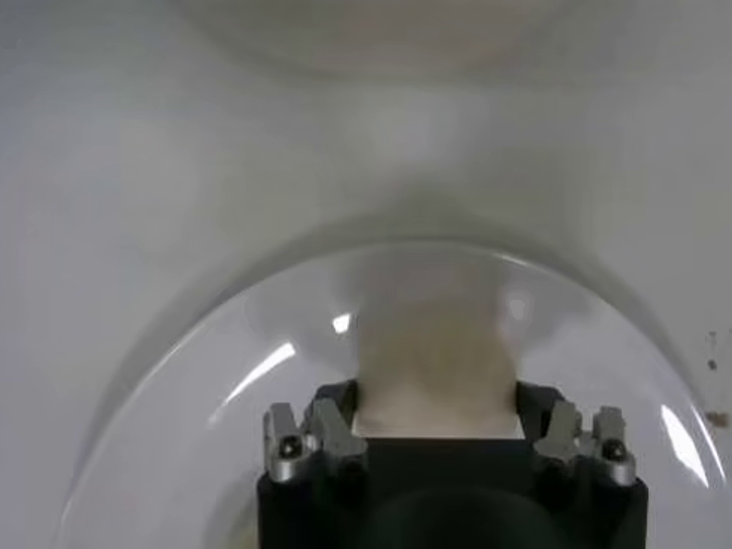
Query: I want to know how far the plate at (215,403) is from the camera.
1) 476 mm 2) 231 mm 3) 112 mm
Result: 2)
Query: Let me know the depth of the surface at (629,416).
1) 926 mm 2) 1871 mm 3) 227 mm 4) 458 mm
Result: 3)
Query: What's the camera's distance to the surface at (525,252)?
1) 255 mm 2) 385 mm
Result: 1)
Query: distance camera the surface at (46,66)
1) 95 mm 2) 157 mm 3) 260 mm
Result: 3)
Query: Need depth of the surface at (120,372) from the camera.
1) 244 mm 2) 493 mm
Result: 1)
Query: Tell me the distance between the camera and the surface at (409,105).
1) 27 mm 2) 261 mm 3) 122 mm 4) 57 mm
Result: 2)
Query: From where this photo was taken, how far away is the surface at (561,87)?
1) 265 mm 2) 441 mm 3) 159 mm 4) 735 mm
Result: 1)
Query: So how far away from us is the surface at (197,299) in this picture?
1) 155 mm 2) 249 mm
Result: 2)
